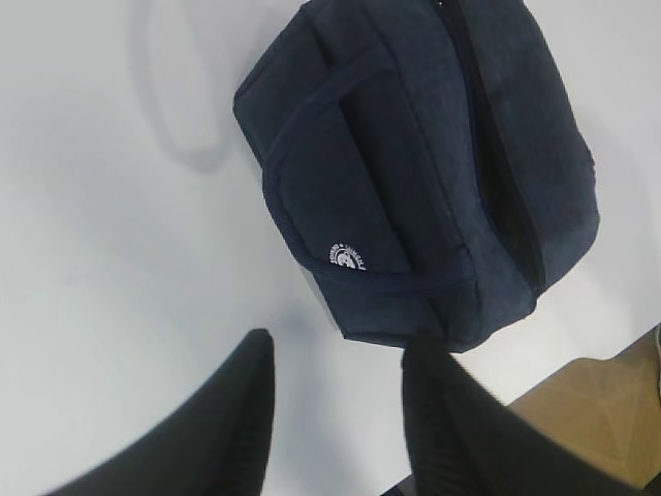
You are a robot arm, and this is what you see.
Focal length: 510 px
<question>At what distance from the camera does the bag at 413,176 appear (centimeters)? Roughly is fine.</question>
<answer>28 centimeters.</answer>
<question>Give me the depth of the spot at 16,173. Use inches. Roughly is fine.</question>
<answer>Depth: 14 inches.</answer>
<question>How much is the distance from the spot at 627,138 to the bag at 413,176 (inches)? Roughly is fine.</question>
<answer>Close to 17 inches.</answer>
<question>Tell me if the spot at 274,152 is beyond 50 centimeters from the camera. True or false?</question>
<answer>false</answer>
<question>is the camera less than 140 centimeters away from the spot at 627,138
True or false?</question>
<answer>true</answer>
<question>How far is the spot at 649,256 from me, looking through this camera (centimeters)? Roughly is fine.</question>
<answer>It's roughly 60 centimeters from the lens.</answer>
